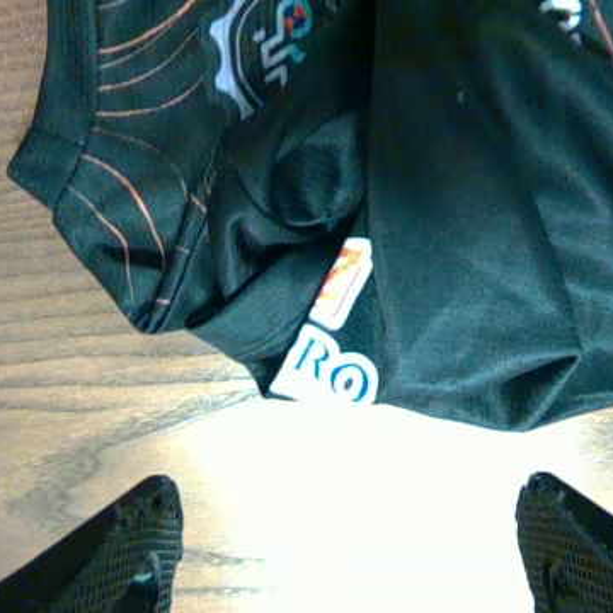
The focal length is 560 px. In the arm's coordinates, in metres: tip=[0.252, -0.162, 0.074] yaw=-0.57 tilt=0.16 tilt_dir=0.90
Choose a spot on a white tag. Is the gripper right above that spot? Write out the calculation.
White tag: at (326, 375)
Going straight down, the gripper lands at: (344, 354)
Error right in the picture ~ -0.006 m
Error up in the picture ~ -0.007 m
Picture right, in the arm's axes = (cos(yaw), sin(yaw)) = (cos(-0.57), sin(-0.57)) = (0.842, -0.540)
Picture up, in the arm's axes = (-sin(yaw), cos(yaw)) = (0.540, 0.842)
Move = error right * picture right + error up * picture up = -0.006 * (0.842, -0.540) + (-0.007) * (0.540, 0.842) = (-0.009, -0.003) m
Target = tip + move = (0.252, -0.162) + (-0.009, -0.003) = (0.243, -0.165) m
Distance to move = sqrt((-0.009)**2 + (-0.003)**2) = 0.009 m
Lined up (within 0.02 m)? 0.009 < 0.02, so yes
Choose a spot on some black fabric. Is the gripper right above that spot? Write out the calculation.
Black fabric: at (610, 273)
Going straight down, the gripper lands at: (344, 354)
Error right in the picture ~ 0.076 m
Error up in the picture ~ 0.024 m
Picture right, in the arm's axes = (cos(yaw), sin(yaw)) = (cos(-0.57), sin(-0.57)) = (0.842, -0.540)
Picture up, in the arm's axes = (-sin(yaw), cos(yaw)) = (0.540, 0.842)
Move = error right * picture right + error up * picture up = 0.076 * (0.842, -0.540) + 0.024 * (0.540, 0.842) = (0.077, -0.021) m
Target = tip + move = (0.252, -0.162) + (0.077, -0.021) = (0.329, -0.183) m
Distance to move = sqrt(0.077**2 + (-0.021)**2) = 0.080 m
Lined up (within 0.02 m)? 0.080 >= 0.02, so no
